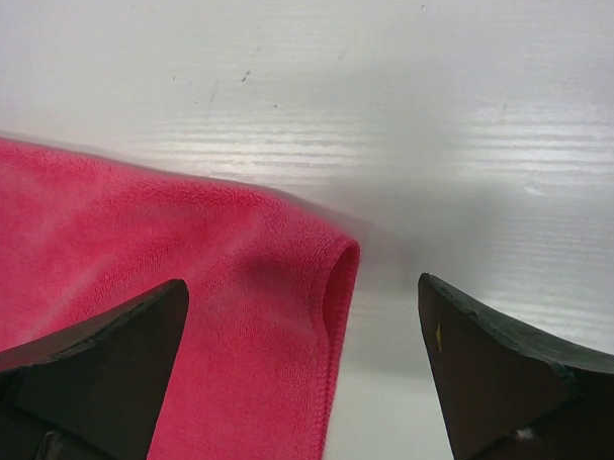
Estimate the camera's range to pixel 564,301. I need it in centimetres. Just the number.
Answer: 16.2
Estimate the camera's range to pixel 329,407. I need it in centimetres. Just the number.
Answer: 20.3
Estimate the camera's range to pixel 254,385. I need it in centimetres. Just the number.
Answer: 21.2
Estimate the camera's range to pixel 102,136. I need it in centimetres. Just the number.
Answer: 20.6
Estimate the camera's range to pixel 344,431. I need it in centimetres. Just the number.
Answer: 20.4
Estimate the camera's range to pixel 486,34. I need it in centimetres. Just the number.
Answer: 15.0
